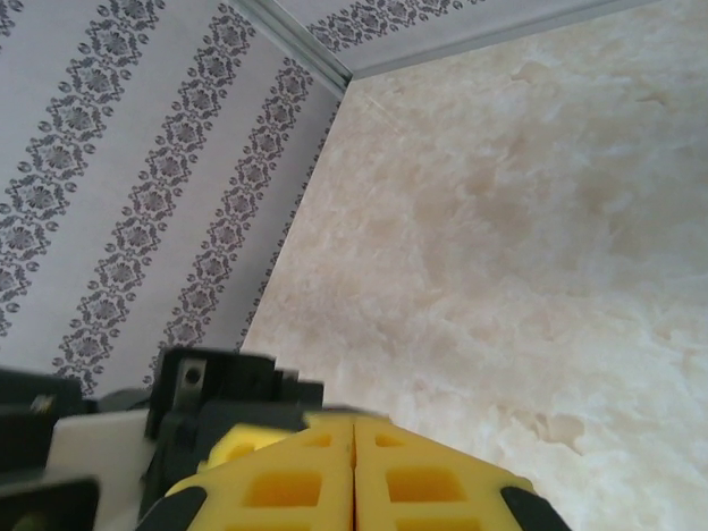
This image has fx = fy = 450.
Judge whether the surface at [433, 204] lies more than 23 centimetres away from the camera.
Yep
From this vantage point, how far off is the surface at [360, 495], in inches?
2.5 inches
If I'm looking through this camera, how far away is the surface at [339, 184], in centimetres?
71.4 centimetres
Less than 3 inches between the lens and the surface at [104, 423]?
Nope
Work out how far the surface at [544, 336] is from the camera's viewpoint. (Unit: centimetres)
40.0 centimetres
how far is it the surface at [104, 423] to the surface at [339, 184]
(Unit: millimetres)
597 millimetres
